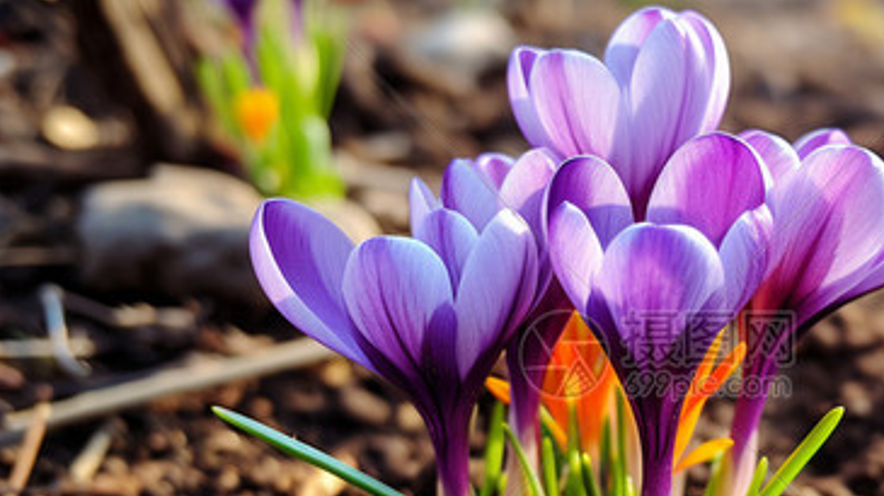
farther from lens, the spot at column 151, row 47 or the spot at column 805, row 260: spot at column 151, row 47
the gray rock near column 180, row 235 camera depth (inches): 20
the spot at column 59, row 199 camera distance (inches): 24
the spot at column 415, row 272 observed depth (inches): 10
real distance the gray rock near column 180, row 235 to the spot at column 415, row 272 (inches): 11
